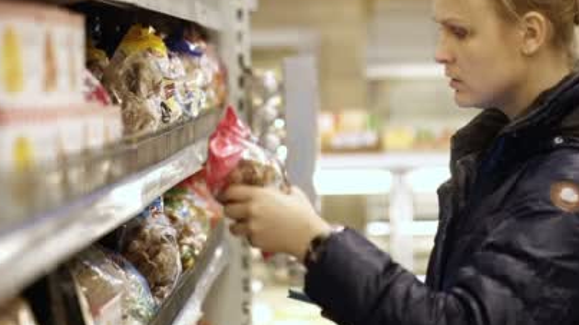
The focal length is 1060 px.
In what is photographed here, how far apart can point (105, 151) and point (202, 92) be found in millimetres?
1021

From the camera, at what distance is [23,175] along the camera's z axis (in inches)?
31.5

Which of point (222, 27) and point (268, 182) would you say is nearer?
point (268, 182)

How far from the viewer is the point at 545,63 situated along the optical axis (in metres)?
1.63

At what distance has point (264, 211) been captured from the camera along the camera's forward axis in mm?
1454

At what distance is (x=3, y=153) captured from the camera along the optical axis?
2.77 ft

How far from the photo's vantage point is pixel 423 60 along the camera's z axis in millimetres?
6808

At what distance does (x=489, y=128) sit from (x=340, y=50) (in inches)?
200

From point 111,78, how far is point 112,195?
60 cm

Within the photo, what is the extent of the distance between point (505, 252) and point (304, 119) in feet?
4.13

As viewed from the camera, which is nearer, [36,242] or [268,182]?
[36,242]

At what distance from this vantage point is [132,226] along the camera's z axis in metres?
1.83

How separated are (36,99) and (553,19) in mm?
920

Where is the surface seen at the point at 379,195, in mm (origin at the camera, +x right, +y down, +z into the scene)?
(415, 153, 4905)

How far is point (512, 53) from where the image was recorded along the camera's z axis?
62.5 inches

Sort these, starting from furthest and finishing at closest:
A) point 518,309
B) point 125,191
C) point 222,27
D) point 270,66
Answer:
point 270,66
point 222,27
point 518,309
point 125,191

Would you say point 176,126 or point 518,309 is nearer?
point 518,309

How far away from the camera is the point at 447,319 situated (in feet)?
4.68

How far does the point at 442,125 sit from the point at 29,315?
5.82 meters

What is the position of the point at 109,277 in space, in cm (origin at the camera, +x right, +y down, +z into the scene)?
(-25, 16, 150)

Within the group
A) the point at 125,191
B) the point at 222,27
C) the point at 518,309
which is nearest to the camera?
the point at 125,191

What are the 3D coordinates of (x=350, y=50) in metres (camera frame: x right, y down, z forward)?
(0.40, -0.73, 6.92)

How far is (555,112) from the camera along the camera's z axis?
1559 mm
